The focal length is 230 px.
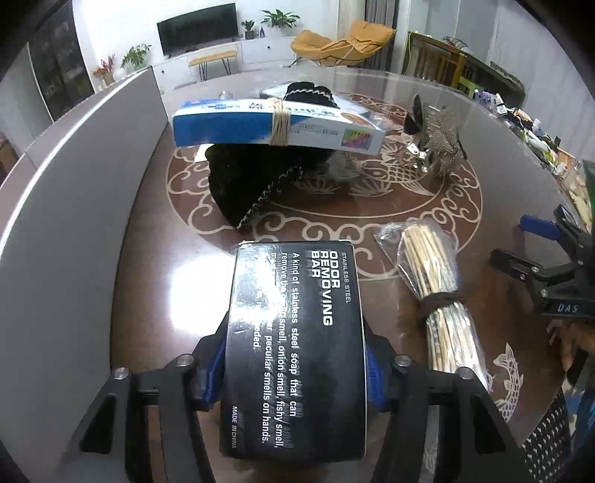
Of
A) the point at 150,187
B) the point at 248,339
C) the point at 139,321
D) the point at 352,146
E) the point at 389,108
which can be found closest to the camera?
the point at 248,339

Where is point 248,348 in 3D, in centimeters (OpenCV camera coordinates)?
(-1.8, 3.9, 9.0)

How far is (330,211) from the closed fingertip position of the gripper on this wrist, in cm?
10.7

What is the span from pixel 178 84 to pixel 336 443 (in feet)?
11.819

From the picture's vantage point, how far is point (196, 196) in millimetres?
213

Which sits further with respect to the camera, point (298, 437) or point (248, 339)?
point (248, 339)

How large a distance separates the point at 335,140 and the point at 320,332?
15.4 centimetres

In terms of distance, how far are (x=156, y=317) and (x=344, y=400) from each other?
0.148m

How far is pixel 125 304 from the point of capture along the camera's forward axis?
0.155 m

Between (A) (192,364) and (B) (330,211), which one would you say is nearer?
(A) (192,364)

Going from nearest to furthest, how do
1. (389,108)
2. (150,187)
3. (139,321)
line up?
1. (139,321)
2. (150,187)
3. (389,108)

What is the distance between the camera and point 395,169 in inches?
9.18

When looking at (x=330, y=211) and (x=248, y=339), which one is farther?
(x=330, y=211)

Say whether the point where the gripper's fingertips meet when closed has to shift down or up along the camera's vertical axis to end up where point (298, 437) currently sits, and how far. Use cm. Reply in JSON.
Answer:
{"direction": "down", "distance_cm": 3.6}

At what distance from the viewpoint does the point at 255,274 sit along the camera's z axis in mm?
109

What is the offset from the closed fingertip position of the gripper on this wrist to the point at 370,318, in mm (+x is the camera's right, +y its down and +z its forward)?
(56, 9, 21)

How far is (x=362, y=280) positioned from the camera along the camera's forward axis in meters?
0.167

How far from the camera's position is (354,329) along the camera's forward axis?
3.67 inches

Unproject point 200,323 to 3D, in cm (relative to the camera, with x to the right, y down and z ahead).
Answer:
(-6.6, 4.9, 15.1)

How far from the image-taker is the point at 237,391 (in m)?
0.079

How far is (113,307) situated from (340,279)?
188mm

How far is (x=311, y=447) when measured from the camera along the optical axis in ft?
0.216

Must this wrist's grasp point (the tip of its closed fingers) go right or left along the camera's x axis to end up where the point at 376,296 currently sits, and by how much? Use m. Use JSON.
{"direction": "right", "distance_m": 0.063}

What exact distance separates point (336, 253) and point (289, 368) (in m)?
0.059

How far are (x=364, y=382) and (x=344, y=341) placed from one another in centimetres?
2.0

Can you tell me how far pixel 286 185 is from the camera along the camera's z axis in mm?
217

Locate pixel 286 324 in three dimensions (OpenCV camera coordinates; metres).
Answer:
(-0.003, 0.030, 0.096)
